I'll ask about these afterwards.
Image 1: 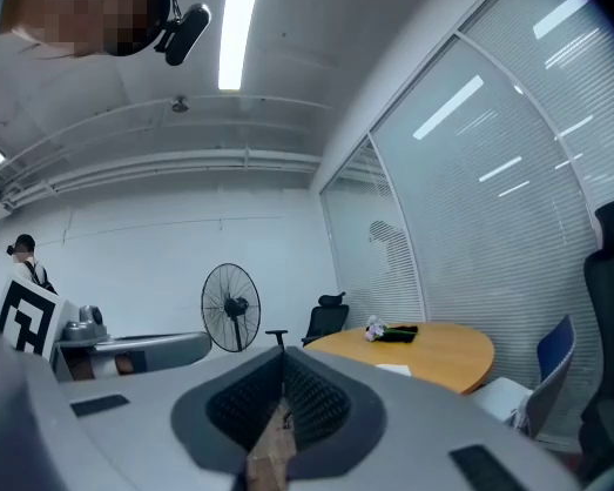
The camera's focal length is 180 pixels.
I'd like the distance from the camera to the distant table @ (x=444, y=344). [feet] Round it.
2 ft.
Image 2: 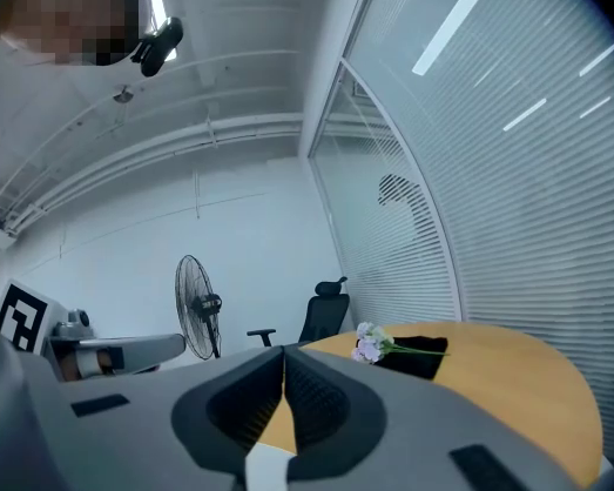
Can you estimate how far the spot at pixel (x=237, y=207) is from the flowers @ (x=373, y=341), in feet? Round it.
Just about 6 ft.
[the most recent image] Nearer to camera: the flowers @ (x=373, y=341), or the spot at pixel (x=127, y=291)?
The nearer one is the flowers @ (x=373, y=341).
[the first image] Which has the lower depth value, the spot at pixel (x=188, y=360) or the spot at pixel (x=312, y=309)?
I'd say the spot at pixel (x=188, y=360).
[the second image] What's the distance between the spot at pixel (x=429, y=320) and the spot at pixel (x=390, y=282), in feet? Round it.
approx 1 ft
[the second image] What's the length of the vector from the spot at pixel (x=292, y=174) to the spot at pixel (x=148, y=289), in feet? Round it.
~7 ft
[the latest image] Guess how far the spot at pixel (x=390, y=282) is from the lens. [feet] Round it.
It's about 4 ft away.
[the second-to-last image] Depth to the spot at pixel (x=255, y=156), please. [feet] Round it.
7 ft.
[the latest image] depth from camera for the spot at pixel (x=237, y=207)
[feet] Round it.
I'd estimate 6 ft.
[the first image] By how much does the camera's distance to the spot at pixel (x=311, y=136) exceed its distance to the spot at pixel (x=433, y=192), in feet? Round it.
Roughly 5 ft.
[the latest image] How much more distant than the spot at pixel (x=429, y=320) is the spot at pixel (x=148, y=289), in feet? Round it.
The spot at pixel (x=148, y=289) is 2 ft farther back.
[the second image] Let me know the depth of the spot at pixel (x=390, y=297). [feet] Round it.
About 4 ft from the camera.
